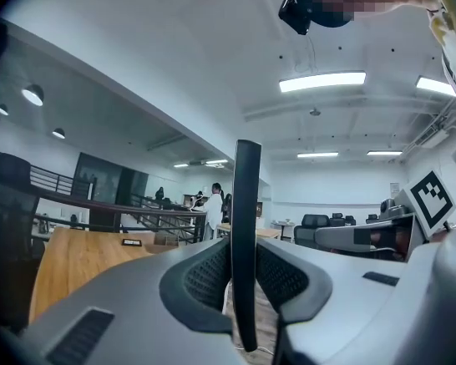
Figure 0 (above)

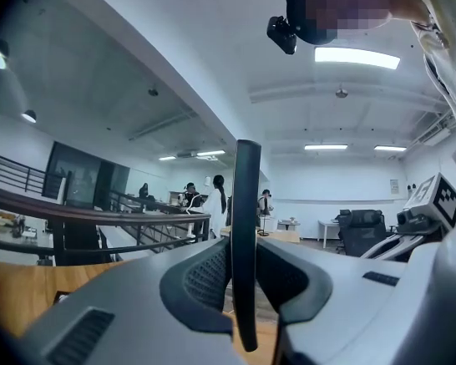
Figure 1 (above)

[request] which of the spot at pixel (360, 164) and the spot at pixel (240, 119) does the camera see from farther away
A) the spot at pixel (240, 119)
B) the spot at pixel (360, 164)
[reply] B
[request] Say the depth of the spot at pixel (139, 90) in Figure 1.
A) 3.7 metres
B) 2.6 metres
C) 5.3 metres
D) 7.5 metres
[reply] B
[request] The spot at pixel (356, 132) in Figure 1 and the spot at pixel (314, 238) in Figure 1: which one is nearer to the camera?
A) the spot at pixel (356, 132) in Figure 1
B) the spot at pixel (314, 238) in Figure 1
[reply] A
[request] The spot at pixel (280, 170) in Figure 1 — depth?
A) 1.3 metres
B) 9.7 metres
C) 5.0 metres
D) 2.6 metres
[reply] C
